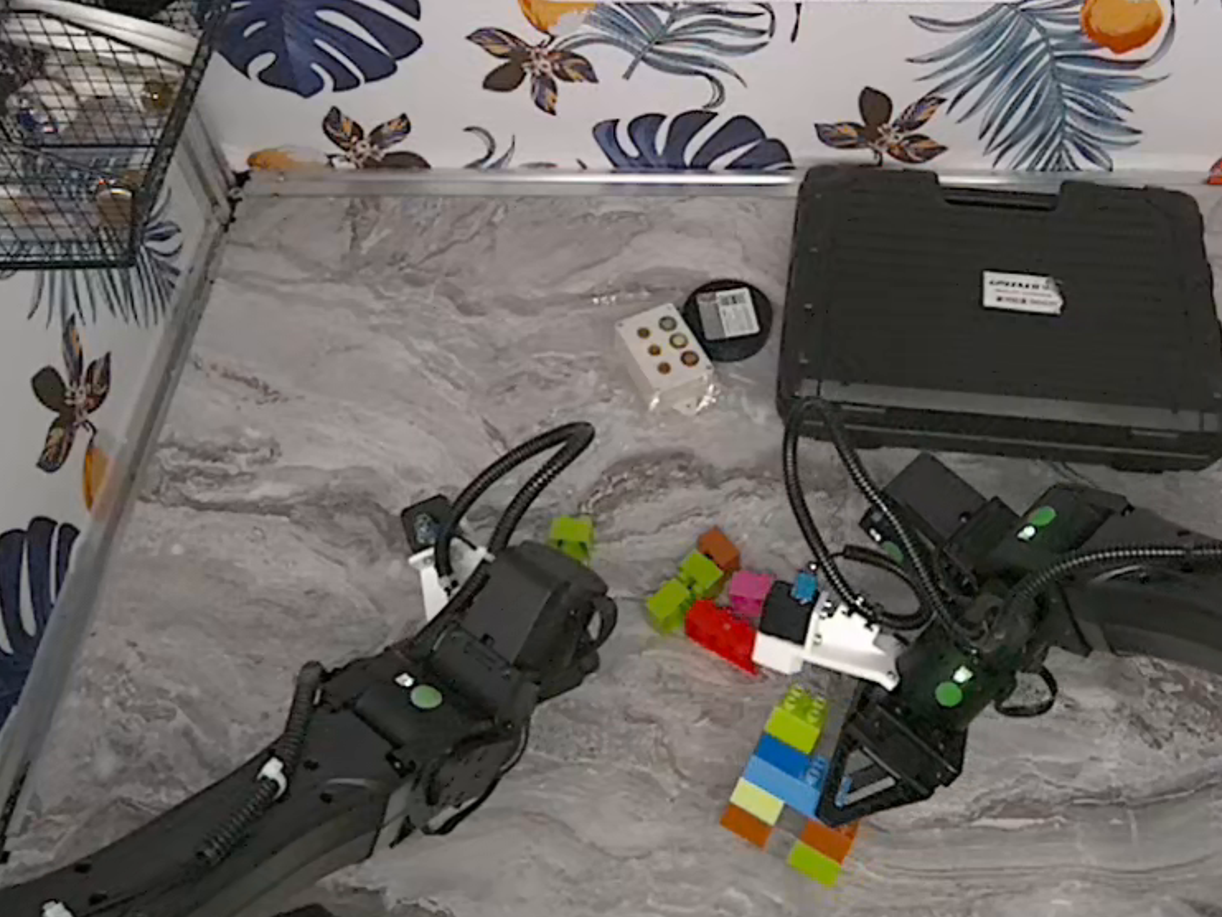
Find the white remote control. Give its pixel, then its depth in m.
(660, 347), 1.069 m
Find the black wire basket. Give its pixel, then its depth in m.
(23, 96), 0.850 m
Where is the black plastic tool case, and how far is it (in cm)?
(1067, 315), 105.2 cm
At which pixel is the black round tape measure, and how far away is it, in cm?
(731, 317), 111.3 cm
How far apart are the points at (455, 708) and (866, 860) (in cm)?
36.0
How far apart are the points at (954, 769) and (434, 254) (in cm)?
71.2
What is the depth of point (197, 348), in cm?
112.4
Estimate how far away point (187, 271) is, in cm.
123.4
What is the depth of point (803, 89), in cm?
120.1
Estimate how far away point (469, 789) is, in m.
0.633
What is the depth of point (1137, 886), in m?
0.831
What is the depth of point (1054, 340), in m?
1.039
